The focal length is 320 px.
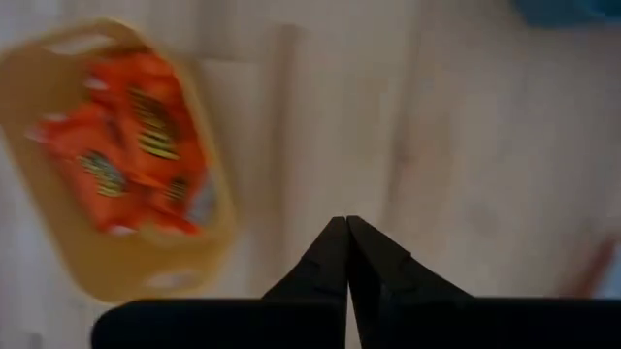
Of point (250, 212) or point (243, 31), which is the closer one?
point (243, 31)

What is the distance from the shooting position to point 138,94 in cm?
17.9

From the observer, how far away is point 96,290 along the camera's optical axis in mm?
190

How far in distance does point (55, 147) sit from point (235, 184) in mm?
107

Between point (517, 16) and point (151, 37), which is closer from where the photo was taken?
point (517, 16)

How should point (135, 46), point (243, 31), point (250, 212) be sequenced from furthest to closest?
point (250, 212) → point (243, 31) → point (135, 46)

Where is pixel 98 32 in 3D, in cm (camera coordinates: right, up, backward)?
(-11.4, 7.7, -16.5)

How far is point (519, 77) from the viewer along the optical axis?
0.19 m

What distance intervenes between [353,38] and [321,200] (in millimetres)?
107

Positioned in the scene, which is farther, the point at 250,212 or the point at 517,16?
the point at 250,212

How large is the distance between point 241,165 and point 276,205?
0.04m

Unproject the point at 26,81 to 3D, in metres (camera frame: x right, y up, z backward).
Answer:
(-0.165, 0.056, -0.180)

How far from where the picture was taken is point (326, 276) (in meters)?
0.07

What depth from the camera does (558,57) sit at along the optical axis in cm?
18.1

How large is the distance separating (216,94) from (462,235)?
0.19 metres

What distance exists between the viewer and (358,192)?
0.706 feet

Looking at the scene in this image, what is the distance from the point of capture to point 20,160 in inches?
6.97

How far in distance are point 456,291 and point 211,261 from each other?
0.581 feet

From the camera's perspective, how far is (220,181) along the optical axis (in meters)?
0.21

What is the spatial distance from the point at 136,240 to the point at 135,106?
0.09 metres

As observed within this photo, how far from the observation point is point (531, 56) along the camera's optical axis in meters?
0.18

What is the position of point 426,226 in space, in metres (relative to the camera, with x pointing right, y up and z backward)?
(0.078, -0.033, -0.216)

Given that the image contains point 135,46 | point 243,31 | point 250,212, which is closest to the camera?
point 135,46
